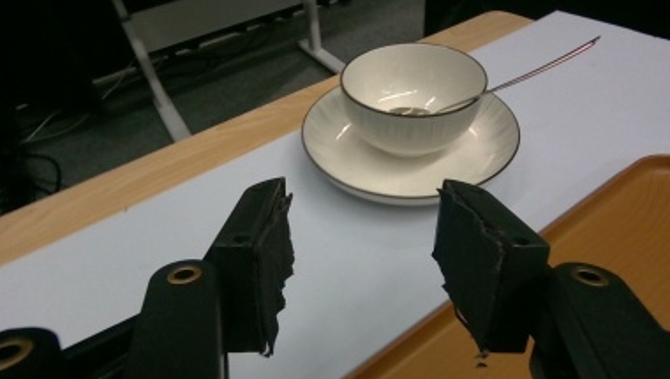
Do you think the white saucer at <475, 152> or the wooden tray at <623, 215> is closer to the camera?
wooden tray
How much extra distance from the camera does the white bowl at <411, 94> have compared with the spot at pixel <443, 141>? (in metres) Number only.
0.06
Depth to the spot at pixel <73, 376>, please. (in metres) Number only.
0.06
How far is the spot at pixel <616, 74> from where the picture was taken? (in metres) Number only.
0.41
How much distance separates the camera from the spot at pixel <235, 163>? (in metres) Number only.
0.36
How far away does the spot at pixel <50, 178> sit from the point where this was shot? (in metres) Number only.
1.40
In this picture, how far from the camera is the spot at pixel <647, 219>? (in metres) Number only.
0.27
